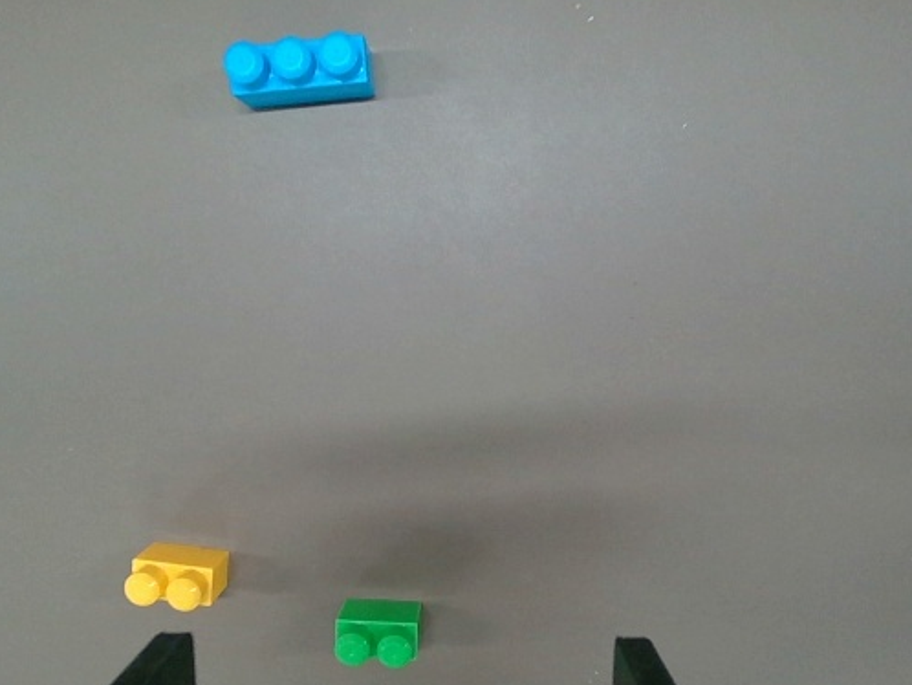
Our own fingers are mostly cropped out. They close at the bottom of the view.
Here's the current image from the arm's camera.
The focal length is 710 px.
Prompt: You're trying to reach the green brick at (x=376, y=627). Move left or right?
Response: From what I can see, left.

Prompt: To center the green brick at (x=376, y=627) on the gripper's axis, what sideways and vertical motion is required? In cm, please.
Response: The in-plane displacement from the gripper axis to the green brick at (x=376, y=627) amounts to 4.8 cm left and 15.6 cm down.

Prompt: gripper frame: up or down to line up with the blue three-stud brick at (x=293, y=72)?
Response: The gripper should go up.

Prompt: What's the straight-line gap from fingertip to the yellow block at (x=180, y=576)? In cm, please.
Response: Distance is 42.5 cm.

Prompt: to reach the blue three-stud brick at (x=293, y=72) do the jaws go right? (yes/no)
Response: No

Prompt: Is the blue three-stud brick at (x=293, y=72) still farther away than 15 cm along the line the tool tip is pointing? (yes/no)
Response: Yes

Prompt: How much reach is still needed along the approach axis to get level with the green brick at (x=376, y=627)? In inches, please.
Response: Roughly 14.3 in ahead of the tips.

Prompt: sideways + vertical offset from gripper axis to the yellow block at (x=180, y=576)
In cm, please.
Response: Move the gripper 19.5 cm left and 11.5 cm down.

